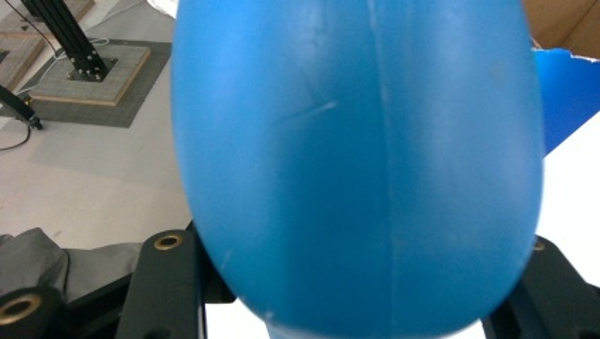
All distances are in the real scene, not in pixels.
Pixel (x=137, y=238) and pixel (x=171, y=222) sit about 0.12 m from each other.
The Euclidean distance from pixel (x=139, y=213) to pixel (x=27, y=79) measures 1.01 m.
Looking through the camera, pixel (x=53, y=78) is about 1.43 m away.
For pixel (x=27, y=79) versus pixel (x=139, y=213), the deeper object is pixel (x=27, y=79).
